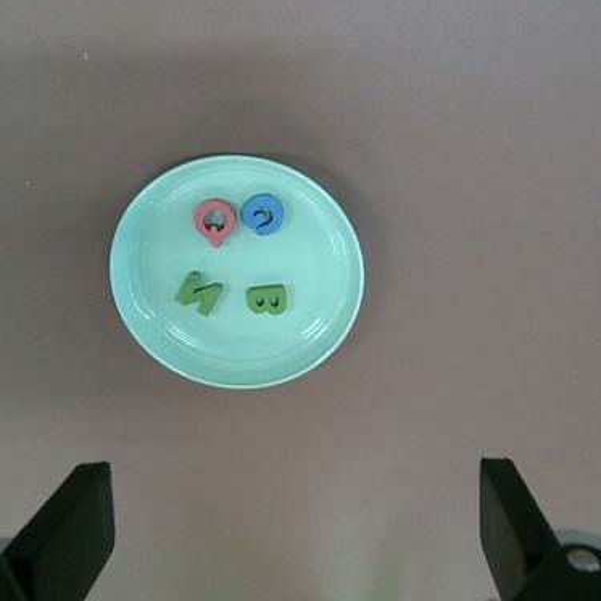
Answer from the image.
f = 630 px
Q1. Check whether the small green letter at x=271, y=297 lies right of the TCP.
(1) Yes
(2) No
A1. 2

Q2. Check whether the pale green plate at x=234, y=347 lies right of the TCP.
(1) Yes
(2) No
A2. 2

Q3. Tell me the along-axis distance from the gripper's tips to the pale green plate at x=234, y=347.
(1) 14 in
(2) 3 in
(3) 9 in
(4) 5 in
A3. 1

